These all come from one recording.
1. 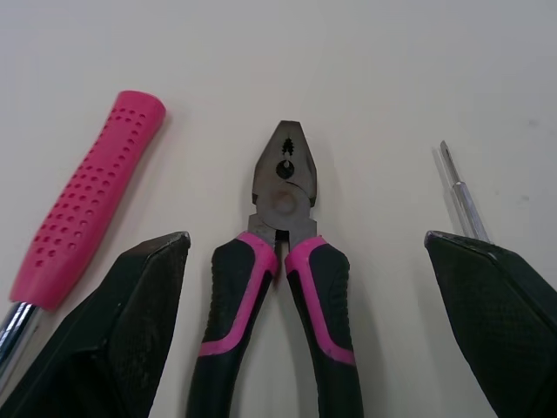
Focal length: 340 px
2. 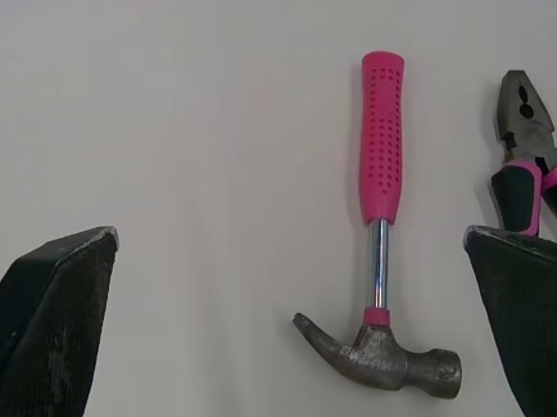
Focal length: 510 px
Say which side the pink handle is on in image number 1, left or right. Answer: left
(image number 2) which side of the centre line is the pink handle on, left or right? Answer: right
